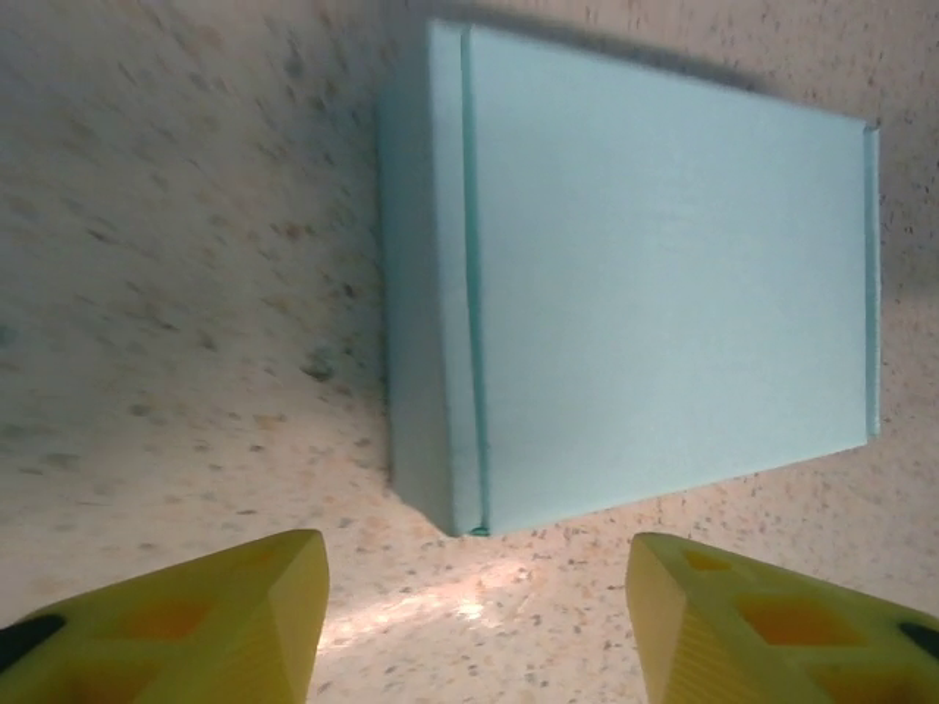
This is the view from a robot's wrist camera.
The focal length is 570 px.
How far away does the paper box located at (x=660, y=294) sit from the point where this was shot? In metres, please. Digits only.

0.137

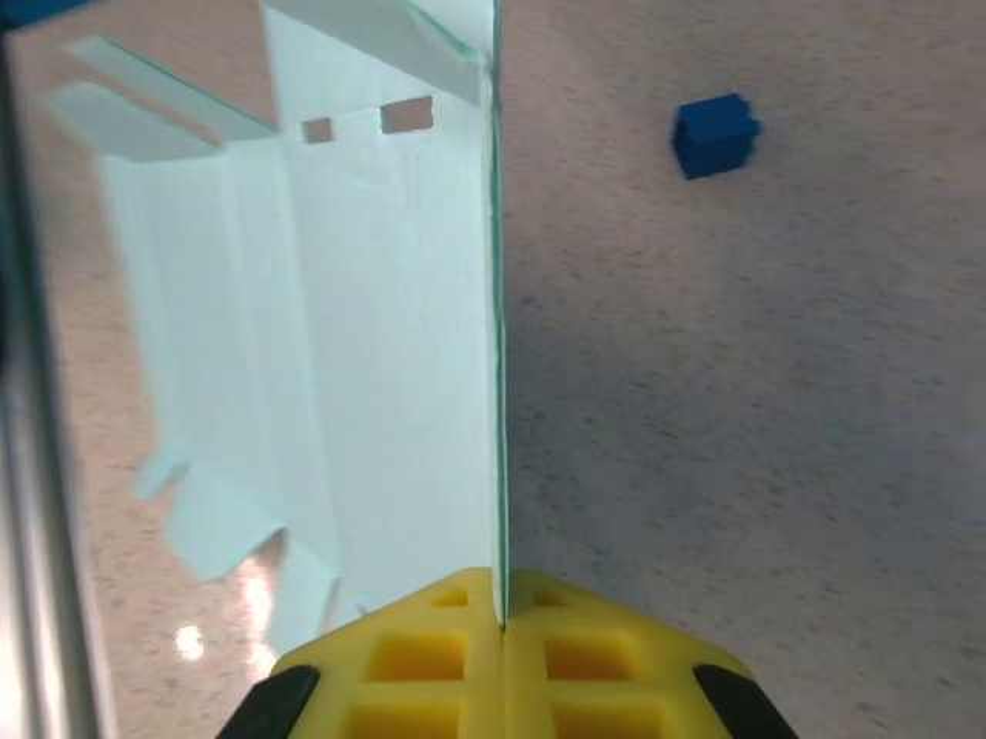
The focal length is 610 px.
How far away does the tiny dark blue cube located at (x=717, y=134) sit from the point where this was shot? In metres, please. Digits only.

0.351

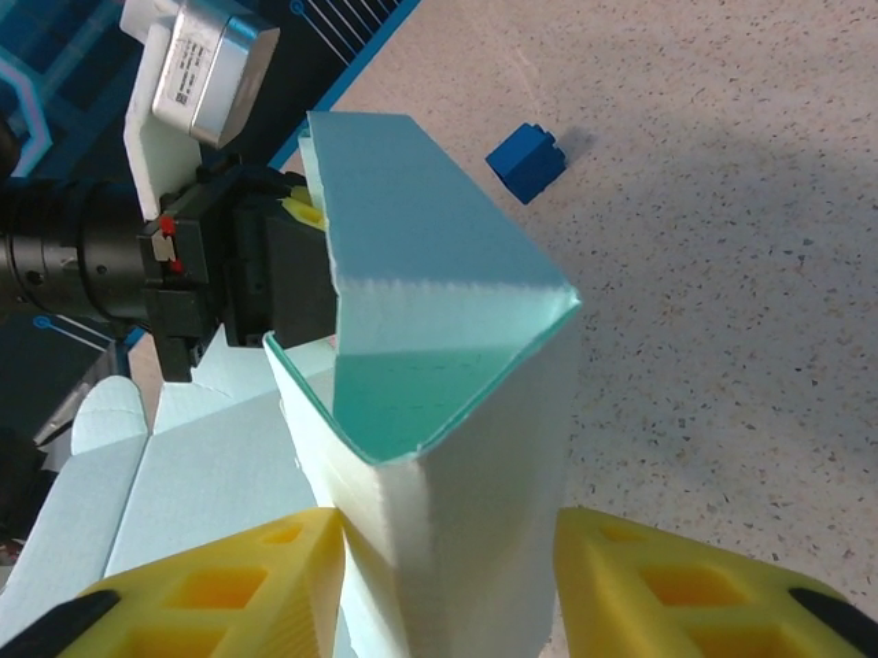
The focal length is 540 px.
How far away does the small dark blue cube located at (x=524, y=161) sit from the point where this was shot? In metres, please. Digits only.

0.361

